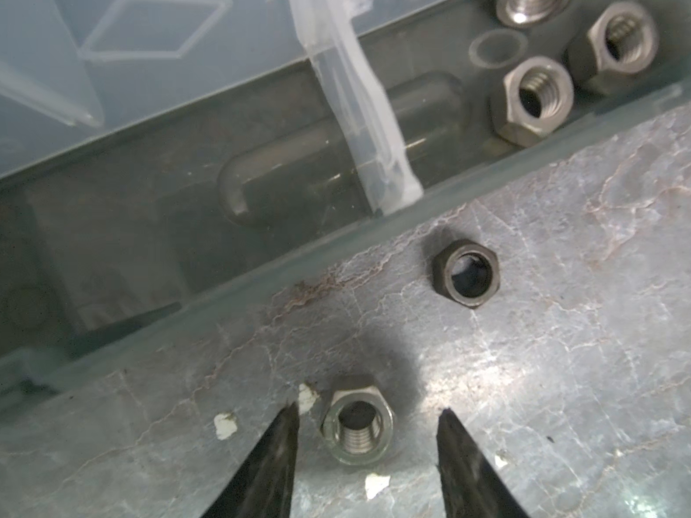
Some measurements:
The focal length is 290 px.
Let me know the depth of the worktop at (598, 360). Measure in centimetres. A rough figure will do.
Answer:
11 centimetres
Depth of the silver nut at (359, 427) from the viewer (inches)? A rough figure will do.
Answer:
4 inches
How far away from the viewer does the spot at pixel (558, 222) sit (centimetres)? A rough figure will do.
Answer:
11 centimetres
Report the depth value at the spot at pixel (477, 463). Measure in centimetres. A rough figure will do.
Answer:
7 centimetres
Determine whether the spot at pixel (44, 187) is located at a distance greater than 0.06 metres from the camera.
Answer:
yes
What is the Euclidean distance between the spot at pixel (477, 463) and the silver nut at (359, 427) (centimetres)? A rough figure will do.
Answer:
5 centimetres
